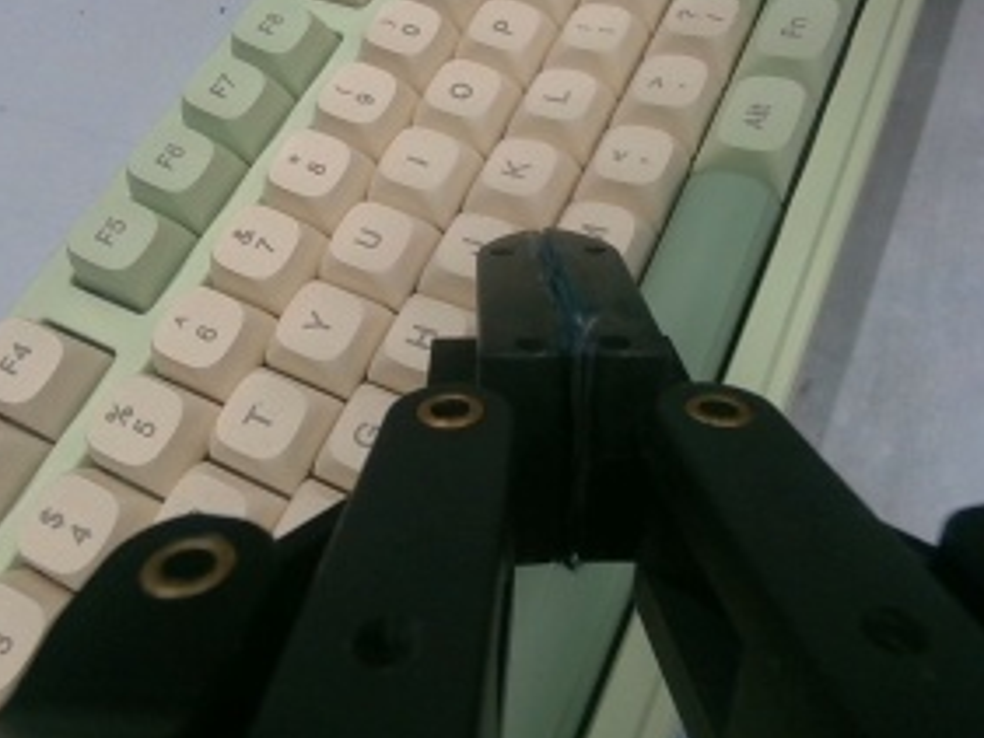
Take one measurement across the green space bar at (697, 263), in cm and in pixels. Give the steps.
Physical size ≈ 1.5 cm
Opposite edges: (664, 250), (748, 285)
Size in pixels = √((748 - 664)² + (285 - 250)²) = 91 px
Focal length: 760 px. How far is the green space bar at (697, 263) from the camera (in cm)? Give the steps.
Depth = focal length × physical size / size in pixels = 760 × 1.5 / 91 = 12.5 cm
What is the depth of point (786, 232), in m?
0.14
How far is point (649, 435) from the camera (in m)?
0.08
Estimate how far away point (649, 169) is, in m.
0.14
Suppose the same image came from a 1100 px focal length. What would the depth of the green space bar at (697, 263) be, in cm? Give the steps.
Depth = focal length × physical size / size in pixels = 1100 × 1.5 / 91 = 18.1 cm
